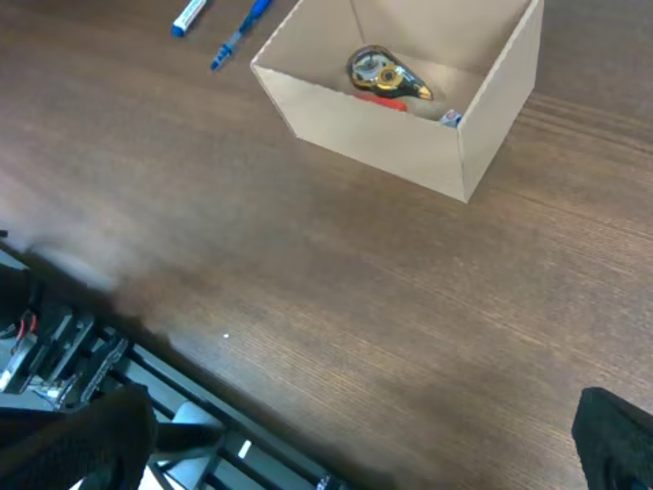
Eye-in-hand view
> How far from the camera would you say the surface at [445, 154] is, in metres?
It's about 0.312 metres away.
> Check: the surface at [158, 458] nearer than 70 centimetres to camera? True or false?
true
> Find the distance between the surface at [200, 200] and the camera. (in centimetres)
Around 46.8 centimetres.
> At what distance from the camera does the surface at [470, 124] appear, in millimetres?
It's roughly 291 millimetres from the lens.
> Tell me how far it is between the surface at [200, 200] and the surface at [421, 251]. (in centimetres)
Roughly 23.7 centimetres.
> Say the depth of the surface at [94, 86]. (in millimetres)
I'd estimate 610 millimetres.
